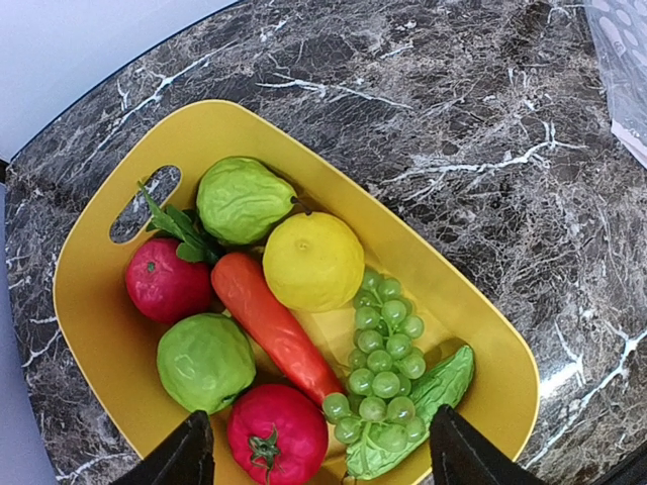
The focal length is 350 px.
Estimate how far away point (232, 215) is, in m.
0.254
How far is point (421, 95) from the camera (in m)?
0.318
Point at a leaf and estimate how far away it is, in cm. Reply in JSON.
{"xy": [189, 253], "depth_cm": 24.9}
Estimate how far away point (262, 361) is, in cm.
27.9
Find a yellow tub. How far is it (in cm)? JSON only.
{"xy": [111, 338], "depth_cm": 23.5}
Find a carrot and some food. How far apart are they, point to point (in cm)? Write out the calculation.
Carrot: at (239, 283), depth ≈ 26.1 cm
Food: at (313, 258), depth ≈ 22.8 cm
Difference across the image ≈ 6.1 cm
Depth difference = 26.1 - 22.8 = 3.3 cm
Straight-line distance = √(difference across the image² + depth difference²) = √(6.1² + 3.3²) = 6.9 cm
